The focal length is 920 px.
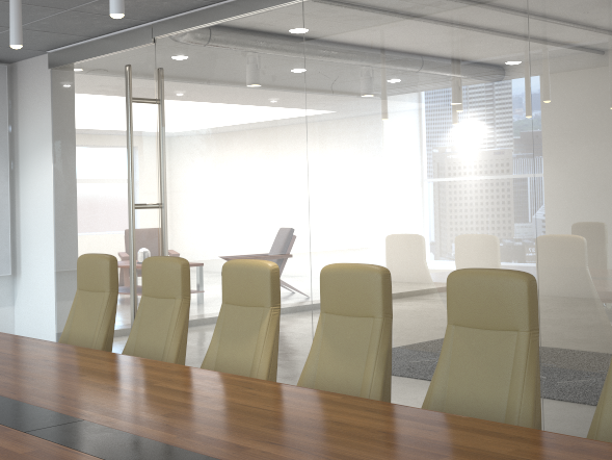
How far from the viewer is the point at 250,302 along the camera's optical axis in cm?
523

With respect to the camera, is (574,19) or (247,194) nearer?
(574,19)

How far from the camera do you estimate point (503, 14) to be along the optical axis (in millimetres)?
6050

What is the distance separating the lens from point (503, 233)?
6.13 meters

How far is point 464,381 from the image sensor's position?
4161 mm

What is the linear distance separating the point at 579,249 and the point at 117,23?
16.4ft

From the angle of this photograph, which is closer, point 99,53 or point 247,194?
point 247,194

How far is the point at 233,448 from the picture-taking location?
317cm

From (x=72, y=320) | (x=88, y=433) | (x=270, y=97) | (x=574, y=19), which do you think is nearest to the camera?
(x=88, y=433)

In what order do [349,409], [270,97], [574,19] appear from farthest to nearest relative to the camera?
[270,97]
[574,19]
[349,409]

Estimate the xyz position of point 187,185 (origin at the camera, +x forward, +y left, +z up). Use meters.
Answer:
(8.44, 1.09, 0.41)

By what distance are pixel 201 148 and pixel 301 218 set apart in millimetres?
1415

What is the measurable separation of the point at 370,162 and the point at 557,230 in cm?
158

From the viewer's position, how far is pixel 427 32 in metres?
6.48

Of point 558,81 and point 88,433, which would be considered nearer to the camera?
point 88,433

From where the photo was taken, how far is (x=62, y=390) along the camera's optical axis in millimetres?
4181

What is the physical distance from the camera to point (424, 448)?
315 centimetres

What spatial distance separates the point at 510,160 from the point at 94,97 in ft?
16.5

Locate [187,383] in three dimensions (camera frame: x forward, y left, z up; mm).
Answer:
(4313, 553, -712)

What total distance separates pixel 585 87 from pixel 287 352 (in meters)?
3.25

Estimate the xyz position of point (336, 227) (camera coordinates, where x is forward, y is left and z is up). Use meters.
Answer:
(7.16, -0.23, 0.02)

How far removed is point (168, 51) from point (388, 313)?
4798mm

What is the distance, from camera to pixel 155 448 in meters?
3.18
